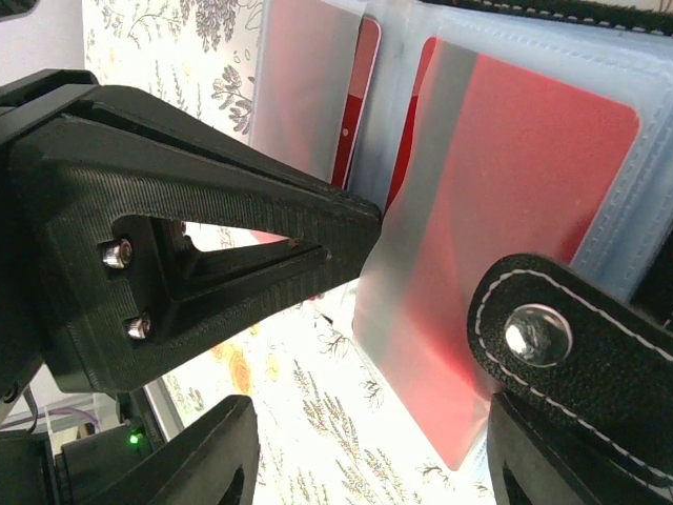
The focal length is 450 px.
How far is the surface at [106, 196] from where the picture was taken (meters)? 0.094 m.
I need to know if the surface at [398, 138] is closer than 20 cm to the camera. Yes.
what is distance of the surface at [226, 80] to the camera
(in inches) 8.2 in.
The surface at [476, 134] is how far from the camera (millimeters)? 88 mm.
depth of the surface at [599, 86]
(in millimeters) 69 mm.
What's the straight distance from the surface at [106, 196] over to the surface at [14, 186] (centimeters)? 1.5 cm.
